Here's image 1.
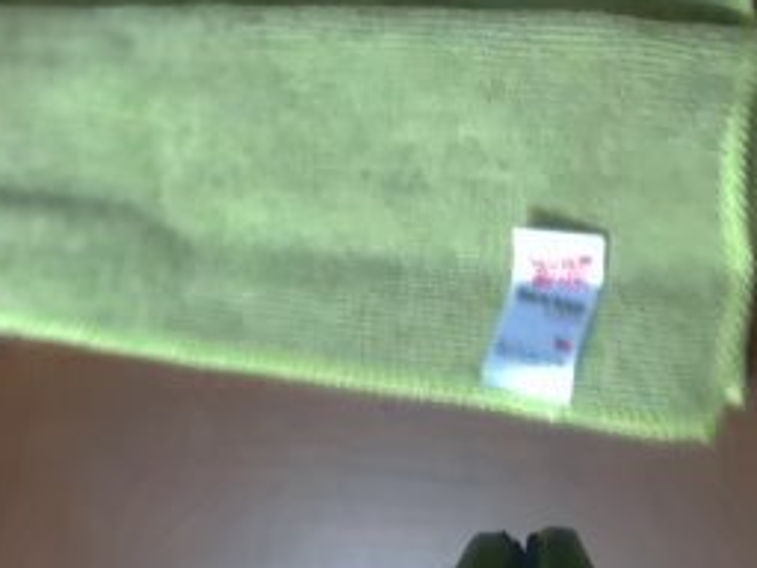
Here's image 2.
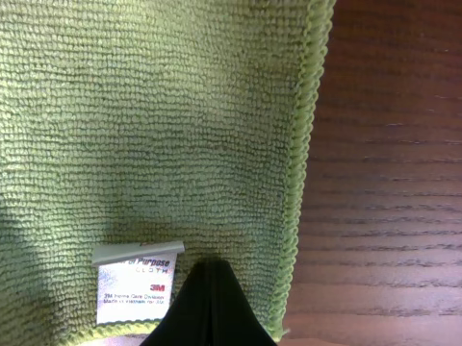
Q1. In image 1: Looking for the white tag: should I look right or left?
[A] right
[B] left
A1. A

